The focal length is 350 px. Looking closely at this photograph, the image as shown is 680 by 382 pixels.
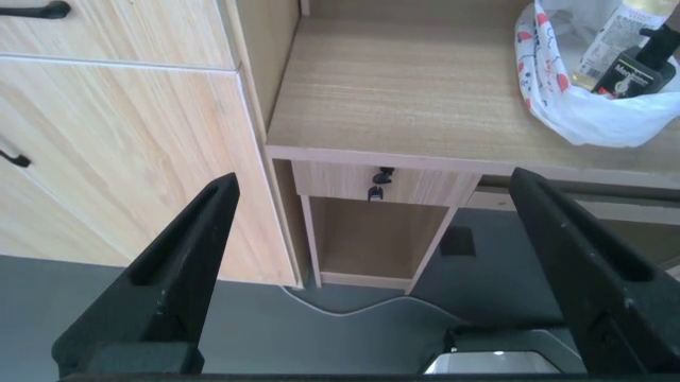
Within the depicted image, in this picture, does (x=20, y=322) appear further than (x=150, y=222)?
Yes

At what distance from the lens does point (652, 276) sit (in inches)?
3.19

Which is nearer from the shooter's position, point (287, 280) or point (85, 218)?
point (85, 218)

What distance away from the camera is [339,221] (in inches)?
41.15

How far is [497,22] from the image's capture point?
25.17 inches

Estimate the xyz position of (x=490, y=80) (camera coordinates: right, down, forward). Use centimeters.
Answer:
(23.6, -18.4, 55.1)

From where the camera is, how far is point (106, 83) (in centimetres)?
41.4

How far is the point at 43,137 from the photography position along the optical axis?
1.673ft

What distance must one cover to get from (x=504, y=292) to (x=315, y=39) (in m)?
0.91

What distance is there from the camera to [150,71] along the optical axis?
0.40 meters

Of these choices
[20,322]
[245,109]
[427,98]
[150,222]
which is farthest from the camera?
[20,322]

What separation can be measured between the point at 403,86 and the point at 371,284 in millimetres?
660

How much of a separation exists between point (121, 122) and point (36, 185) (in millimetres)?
309

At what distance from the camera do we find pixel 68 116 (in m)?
0.47

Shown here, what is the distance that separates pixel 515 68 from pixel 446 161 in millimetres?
237

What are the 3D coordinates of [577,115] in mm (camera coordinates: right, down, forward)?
(297, -103, 438)

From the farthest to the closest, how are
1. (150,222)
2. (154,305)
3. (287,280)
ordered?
(287,280), (150,222), (154,305)

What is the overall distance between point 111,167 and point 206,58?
0.30 metres

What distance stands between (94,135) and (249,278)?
0.55 metres

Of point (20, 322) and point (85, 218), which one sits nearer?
point (85, 218)

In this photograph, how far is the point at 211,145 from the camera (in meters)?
0.49

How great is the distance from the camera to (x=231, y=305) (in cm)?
103.5

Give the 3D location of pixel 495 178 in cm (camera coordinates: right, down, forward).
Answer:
(24.3, -2.9, 54.9)
